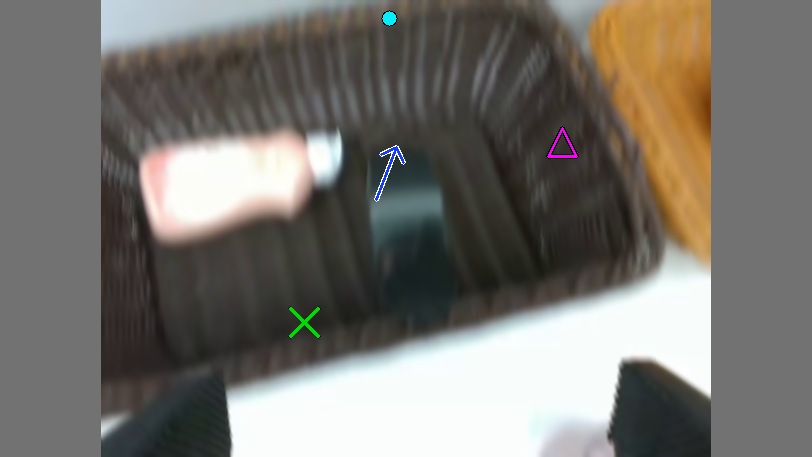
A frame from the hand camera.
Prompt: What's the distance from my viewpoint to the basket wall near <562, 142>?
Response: about 0.376 meters

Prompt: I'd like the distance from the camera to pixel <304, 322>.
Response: about 0.364 meters

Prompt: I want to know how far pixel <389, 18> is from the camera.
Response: about 0.359 meters

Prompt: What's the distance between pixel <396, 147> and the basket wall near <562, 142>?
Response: about 0.107 meters

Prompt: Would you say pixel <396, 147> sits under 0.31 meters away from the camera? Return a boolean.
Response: false

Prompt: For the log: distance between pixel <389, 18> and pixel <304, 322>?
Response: about 0.187 meters

